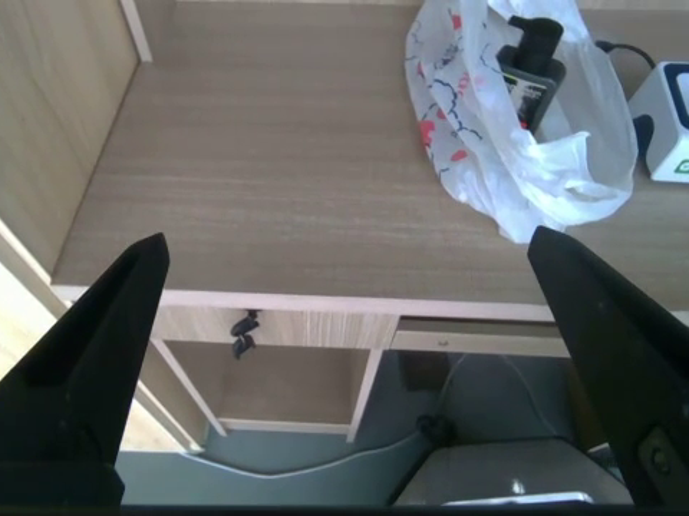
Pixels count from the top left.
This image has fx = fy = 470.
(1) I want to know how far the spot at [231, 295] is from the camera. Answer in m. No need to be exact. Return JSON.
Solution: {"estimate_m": 0.40}
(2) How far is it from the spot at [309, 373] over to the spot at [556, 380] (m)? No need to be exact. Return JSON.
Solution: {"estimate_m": 0.58}
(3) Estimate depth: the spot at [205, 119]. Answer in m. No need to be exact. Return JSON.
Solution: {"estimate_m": 0.52}
